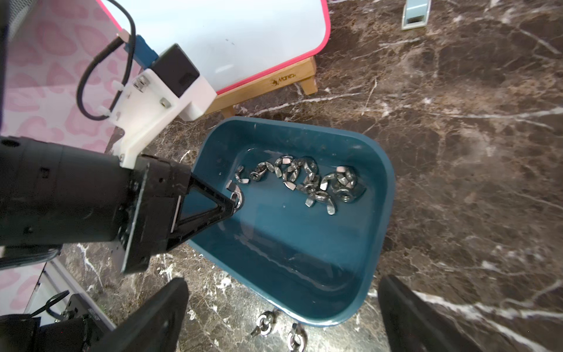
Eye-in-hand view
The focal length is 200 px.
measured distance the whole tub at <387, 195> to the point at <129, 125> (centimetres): 19.9
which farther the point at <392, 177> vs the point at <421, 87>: point at <421, 87>
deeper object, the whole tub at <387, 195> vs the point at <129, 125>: whole tub at <387, 195>
